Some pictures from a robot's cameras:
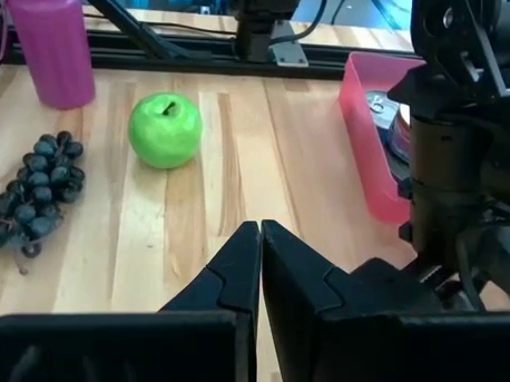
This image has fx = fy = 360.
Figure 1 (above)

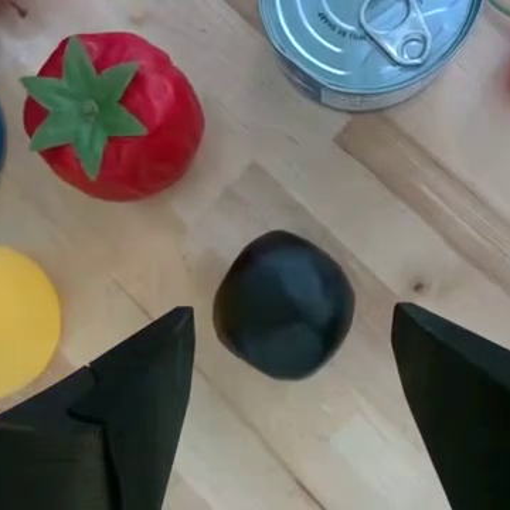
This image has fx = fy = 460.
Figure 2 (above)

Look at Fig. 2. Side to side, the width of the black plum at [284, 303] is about 1.9 in.
